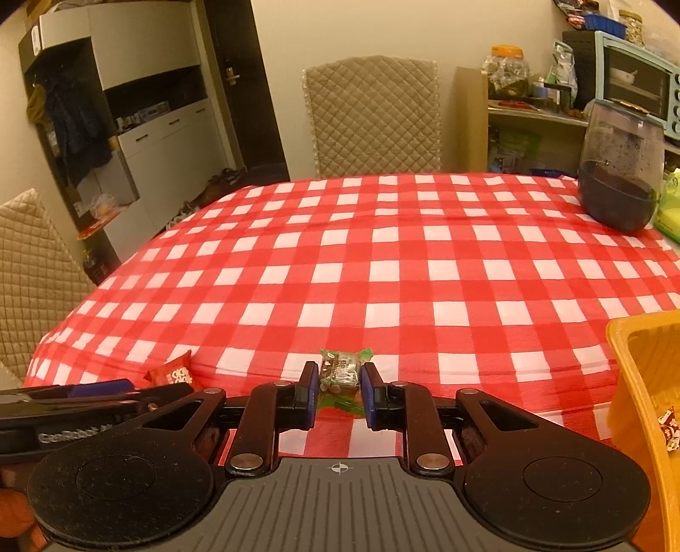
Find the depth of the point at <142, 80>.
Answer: 64 inches, roughly.
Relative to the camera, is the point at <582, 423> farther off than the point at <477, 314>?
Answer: nope
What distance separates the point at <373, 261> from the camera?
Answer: Estimated at 12 inches.
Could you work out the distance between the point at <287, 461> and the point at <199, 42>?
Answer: Close to 129 inches.
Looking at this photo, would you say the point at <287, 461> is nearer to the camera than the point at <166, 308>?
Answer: yep
